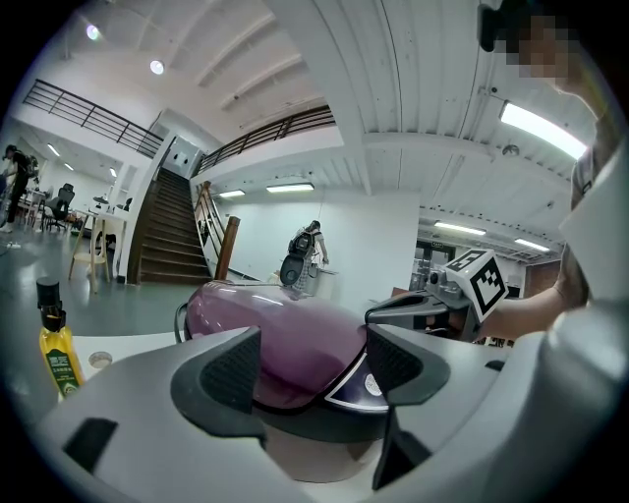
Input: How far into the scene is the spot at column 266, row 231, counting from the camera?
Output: approx. 3.74 m
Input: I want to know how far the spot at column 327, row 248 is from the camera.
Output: approx. 2.98 m
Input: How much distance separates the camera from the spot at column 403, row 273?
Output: approx. 2.34 m
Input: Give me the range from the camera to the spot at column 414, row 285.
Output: approx. 4.44 m
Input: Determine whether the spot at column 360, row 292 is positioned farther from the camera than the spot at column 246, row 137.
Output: no
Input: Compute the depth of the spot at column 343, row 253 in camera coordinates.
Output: approx. 2.83 m
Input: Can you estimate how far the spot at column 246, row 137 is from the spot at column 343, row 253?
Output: approx. 3.97 m
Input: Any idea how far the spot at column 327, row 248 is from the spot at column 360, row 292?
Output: approx. 1.06 m
